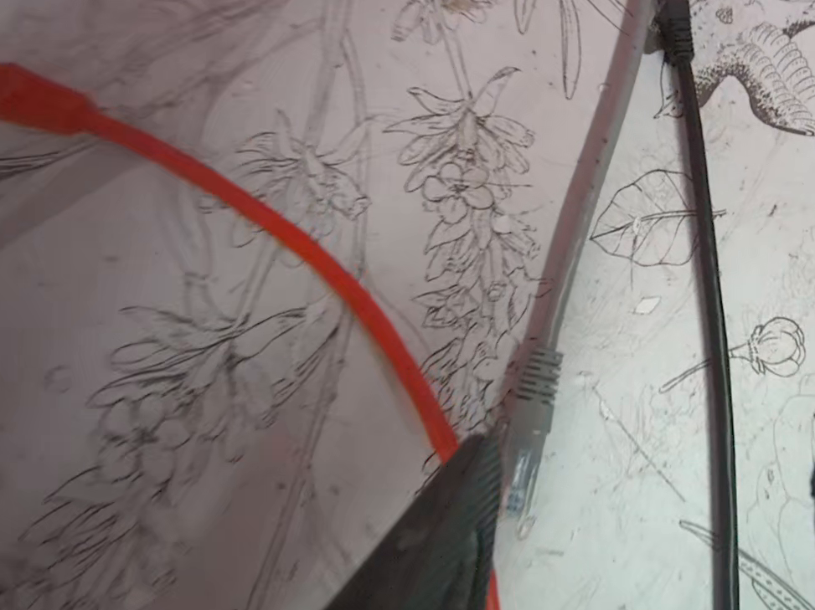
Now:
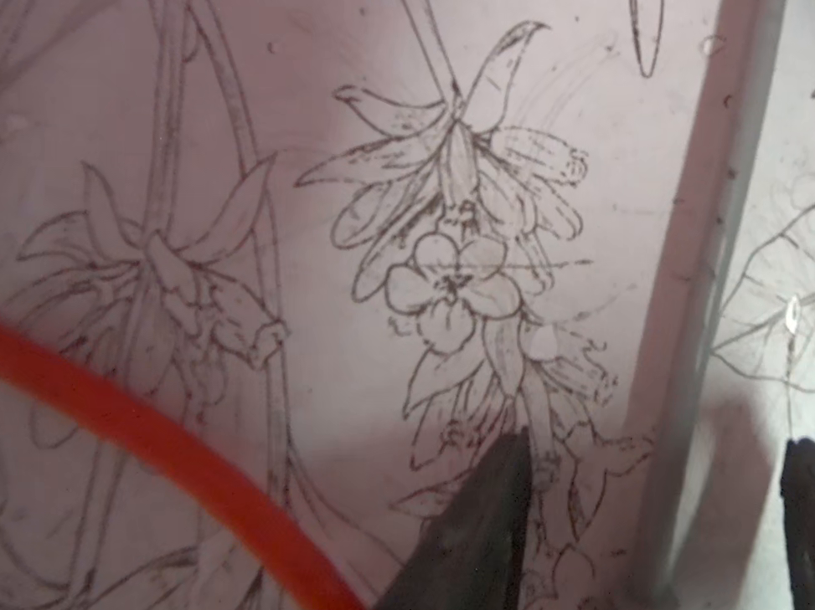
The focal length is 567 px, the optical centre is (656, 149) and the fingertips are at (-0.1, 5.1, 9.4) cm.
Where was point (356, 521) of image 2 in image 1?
[392, 304]
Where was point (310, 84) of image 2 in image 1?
[396, 85]
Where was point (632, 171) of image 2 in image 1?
[557, 143]
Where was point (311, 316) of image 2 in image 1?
[382, 197]
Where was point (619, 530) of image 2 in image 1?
[533, 326]
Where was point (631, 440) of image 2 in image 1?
[545, 280]
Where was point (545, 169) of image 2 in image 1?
[512, 138]
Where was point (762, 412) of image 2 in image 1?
[617, 273]
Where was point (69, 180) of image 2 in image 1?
[269, 116]
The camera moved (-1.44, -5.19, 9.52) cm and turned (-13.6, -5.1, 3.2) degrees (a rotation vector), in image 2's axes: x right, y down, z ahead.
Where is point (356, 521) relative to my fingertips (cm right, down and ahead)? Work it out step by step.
In image 1: (392, 304)
Lens distortion: small
With the camera's turn undone = (392, 304) rotated by (13.6, 5.1, -3.2) degrees = (464, 175)
Parallax in y = 175 − 521 = -346 px
Pixels from centre = 175 − 149 = 26 px
Depth = (focal length × move down − pixels from centre × move ahead) / parallax = (567 × (-5.19) − 26 × 9.52) / (-346) = (-2942.73 − 247.52) / (-346) = -3190.25 / (-346) = 9.2 cm
Right of the camera ≈ -4.9 cm
Down from the camera ≈ 5.7 cm
From the fingertips = (right, down, depth) − fingertips = (-4.9, 5.7, 9.2) − (-0.1, 5.1, 9.4) = (-4.8, 0.6, -0.2) cm
Between the fingers? maybe
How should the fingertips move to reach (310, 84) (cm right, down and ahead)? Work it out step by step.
In image 1: (396, 85)
Lens distortion: small
With the camera's turn undone = (396, 85) rotated by (13.6, 5.1, -3.2) degrees = (436, -39)
Parallax in x = 436 − 310 = 126 px
Pixels from centre = 436 − 656 = -220 px
Depth = (focal length × move right − pixels from centre × move ahead) / parallax = (567 × (-1.44) − (-220) × 9.52) / 126 = (-816.48 − (-2094.4)) / 126 = 1277.92 / 126 = 10.1 cm
Right of the camera = (x − centre x) × depth / focal length = (310 − 656) × 10.1 / 567 = -6.2 cm
Down from the camera = (y − centre y) × depth / focal length = (84 − 149) × 10.1 / 567 = -1.2 cm
From the fingertips = (right, down, depth) − fingertips = (-6.2, -1.2, 10.1) − (-0.1, 5.1, 9.4) = (-6.1, -6.3, 0.7) cm
Between the fingers? no
